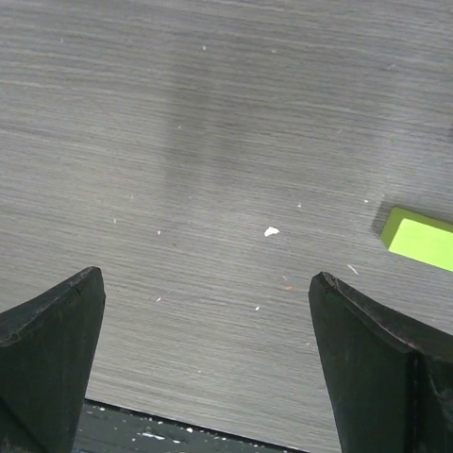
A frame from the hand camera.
By how much should the gripper move forward to bring its tips level with the small lime-green block? Give it in metres.
roughly 0.079 m
Before grasping the small lime-green block, should you move the gripper right?
yes
